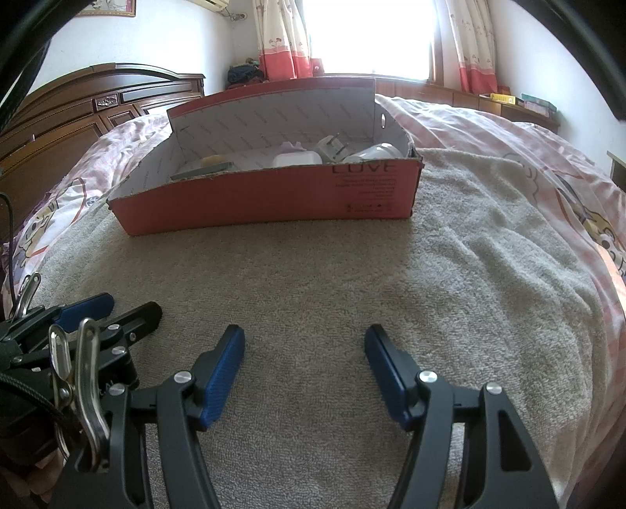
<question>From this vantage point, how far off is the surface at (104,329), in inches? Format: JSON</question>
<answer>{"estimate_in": 3.6}</answer>
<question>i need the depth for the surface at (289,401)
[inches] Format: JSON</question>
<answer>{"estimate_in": 4.0}</answer>
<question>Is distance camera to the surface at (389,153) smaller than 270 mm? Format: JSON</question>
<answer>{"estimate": true}</answer>
